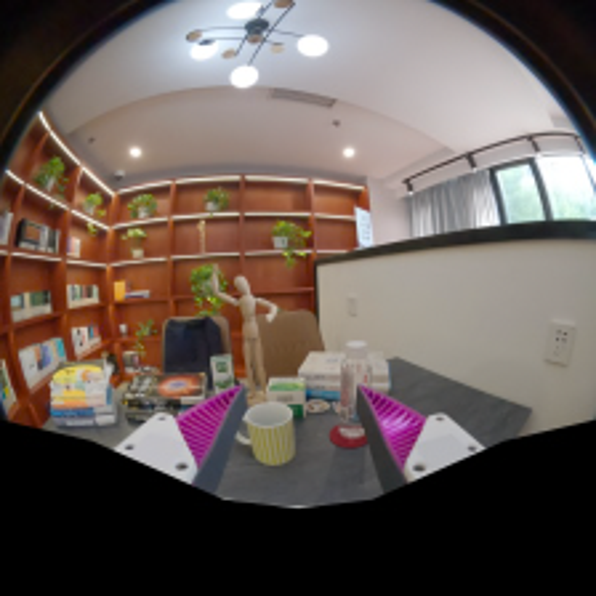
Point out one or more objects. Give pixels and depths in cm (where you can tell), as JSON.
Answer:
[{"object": "white partition", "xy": [493, 315], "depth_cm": 42.4}, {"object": "clear bottle", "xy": [347, 389]}, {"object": "grey table", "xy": [315, 469], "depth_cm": 31.0}, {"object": "red coaster", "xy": [349, 429]}, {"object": "pale yellow mug", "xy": [270, 432], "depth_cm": 31.5}]

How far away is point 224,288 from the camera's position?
7.656ft

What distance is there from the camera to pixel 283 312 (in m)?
1.24

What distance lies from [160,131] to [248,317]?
2039 millimetres

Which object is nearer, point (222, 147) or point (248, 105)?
point (248, 105)

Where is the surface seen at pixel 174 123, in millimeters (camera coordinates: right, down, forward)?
(-1063, -1468, 1309)

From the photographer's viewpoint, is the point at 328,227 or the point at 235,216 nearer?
the point at 235,216

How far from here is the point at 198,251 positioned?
2375mm

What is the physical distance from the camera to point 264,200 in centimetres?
257.1

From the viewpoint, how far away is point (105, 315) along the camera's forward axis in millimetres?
2021

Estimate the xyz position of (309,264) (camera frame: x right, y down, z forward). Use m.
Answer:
(0.121, -0.370, 2.673)

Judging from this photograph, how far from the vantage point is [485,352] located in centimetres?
44.4

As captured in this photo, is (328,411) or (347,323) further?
(347,323)

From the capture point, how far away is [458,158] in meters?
1.65

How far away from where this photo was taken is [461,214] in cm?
193.1

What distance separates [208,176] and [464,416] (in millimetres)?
2770

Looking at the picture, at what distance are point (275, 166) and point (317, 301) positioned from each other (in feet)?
6.04

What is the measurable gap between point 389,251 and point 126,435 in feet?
3.30
